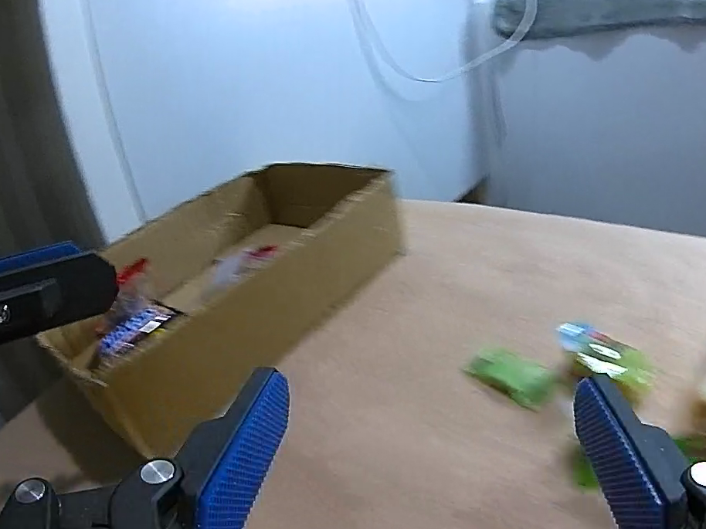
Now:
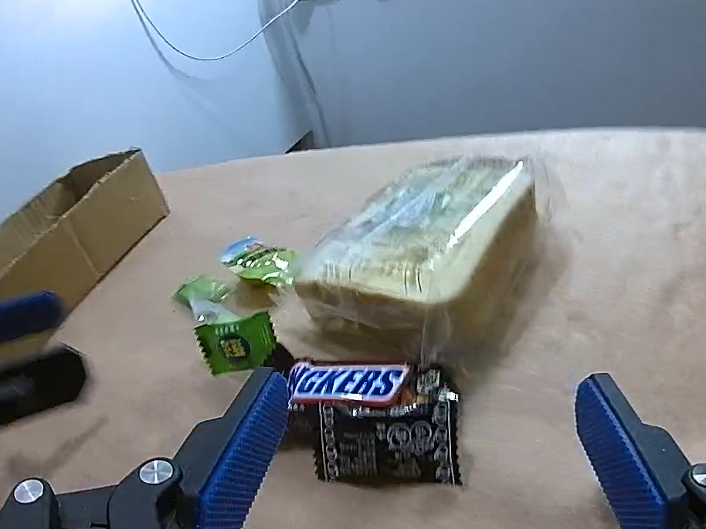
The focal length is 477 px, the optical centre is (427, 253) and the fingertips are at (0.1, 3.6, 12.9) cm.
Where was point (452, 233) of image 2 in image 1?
out of view
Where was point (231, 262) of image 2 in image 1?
[582, 353]
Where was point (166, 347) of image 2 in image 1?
[484, 440]
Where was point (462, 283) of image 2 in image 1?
out of view
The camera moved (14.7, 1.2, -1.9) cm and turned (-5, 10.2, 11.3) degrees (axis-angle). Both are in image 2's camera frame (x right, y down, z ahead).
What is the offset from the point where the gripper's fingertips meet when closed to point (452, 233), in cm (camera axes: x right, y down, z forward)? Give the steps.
Match in image 1: out of view, so can't triangulate
Depth by eye ≈ 19.5 cm
Right of the camera = (x - centre x) * depth / focal length = (452 - 427) * 19.5 / 477 = 1.0 cm
Down from the camera = (y - centre y) * depth / focal length = (233 - 253) * 19.5 / 477 = -0.8 cm
From the fingertips = (right, down, depth) - fingertips = (1.0, -0.8, 19.5) - (0.1, 3.6, 12.9) = (0.9, -4.4, 6.6) cm
Between the fingers? no
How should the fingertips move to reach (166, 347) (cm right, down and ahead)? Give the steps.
Match in image 1: (484, 440)
Lens distortion: too large to triangulate
Depth by eye ≈ 22.9 cm
Right of the camera ≈ -14.3 cm
Down from the camera ≈ 5.1 cm
From the fingertips = (right, down, depth) - fingertips = (-14.3, 5.1, 22.9) - (0.1, 3.6, 12.9) = (-14.4, 1.5, 10.0) cm
Between the fingers? no
